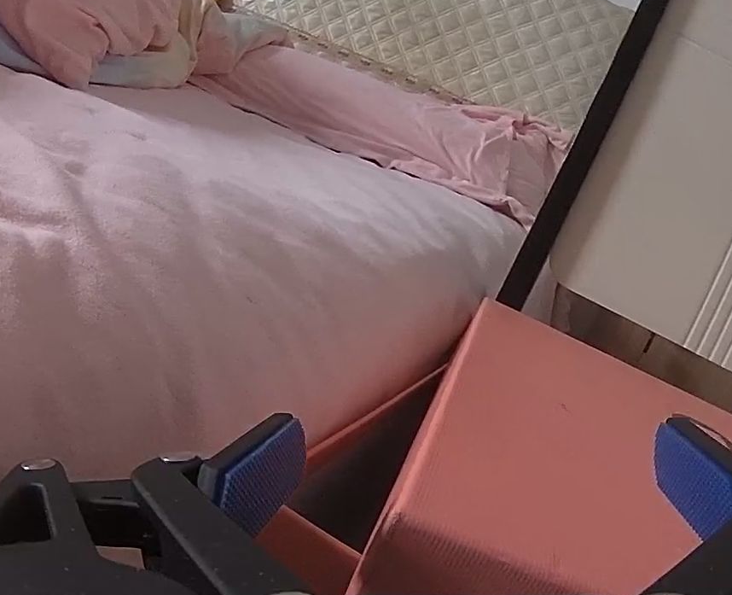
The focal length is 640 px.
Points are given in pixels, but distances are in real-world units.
As the crow flies, the spot at (731, 302) to the spot at (210, 354) is 40.1 cm.
Relative to the camera, the spot at (446, 27) sits at a depth of 120.5 cm.
From the look of it, the spot at (151, 261) is 19.7 cm from the camera.
The z-distance from the camera to the spot at (210, 354) is 19.0 cm.
In this image, the depth of the spot at (729, 341) is roughly 42.9 cm.
